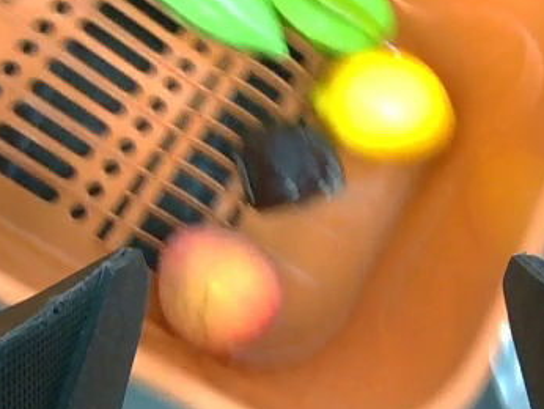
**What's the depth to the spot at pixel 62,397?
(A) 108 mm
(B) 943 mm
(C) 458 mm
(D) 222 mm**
A

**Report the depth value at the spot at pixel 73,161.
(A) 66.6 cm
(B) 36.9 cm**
B

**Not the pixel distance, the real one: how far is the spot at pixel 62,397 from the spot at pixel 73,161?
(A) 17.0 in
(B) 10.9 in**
B

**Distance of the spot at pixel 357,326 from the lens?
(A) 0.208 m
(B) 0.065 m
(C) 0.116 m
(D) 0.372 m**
D

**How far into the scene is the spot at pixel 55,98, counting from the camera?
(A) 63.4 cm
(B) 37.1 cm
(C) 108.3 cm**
B

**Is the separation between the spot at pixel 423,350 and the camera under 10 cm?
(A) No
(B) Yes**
A

